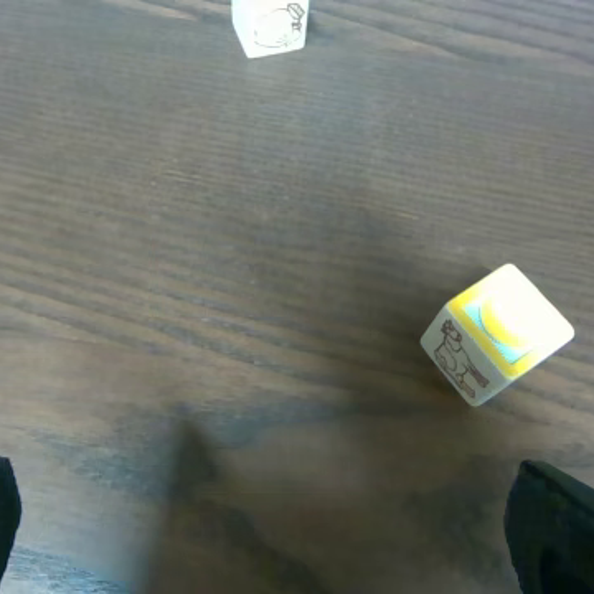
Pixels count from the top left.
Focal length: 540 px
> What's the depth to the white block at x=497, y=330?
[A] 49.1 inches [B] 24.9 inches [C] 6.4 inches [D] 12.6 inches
[C] 6.4 inches
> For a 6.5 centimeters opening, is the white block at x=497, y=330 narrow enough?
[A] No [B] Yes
[B] Yes
